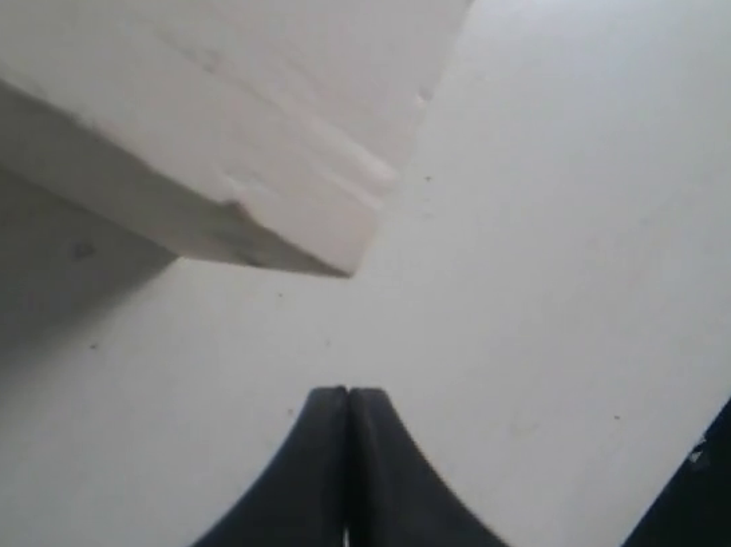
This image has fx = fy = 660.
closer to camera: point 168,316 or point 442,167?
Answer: point 168,316
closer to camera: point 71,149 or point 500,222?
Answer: point 71,149
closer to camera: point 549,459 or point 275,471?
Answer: point 275,471
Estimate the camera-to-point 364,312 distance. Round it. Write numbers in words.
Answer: seventeen centimetres
